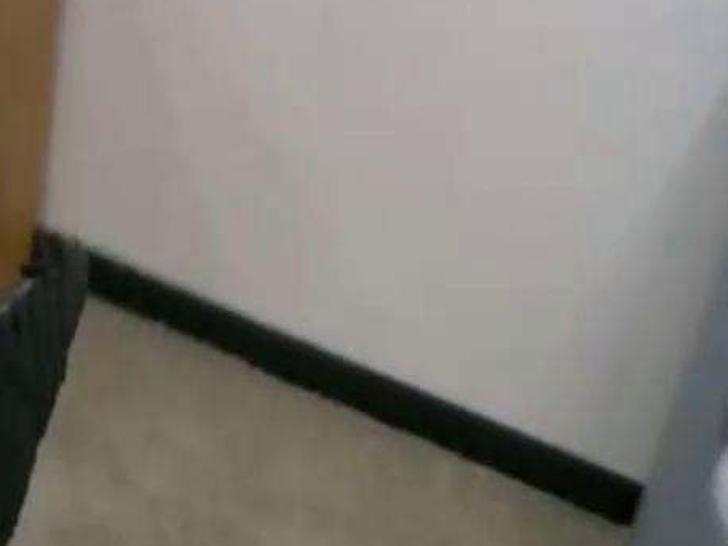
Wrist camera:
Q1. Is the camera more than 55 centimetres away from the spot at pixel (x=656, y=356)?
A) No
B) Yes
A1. B

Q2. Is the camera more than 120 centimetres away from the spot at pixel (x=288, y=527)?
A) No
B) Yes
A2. A

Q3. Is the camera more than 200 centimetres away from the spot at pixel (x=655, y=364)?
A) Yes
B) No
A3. B

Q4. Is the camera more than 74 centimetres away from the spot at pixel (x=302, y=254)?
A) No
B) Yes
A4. B

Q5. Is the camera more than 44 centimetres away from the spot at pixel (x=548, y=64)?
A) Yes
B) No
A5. A

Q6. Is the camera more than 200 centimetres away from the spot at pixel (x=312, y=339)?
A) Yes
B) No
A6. B

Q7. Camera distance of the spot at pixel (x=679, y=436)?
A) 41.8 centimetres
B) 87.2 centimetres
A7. B

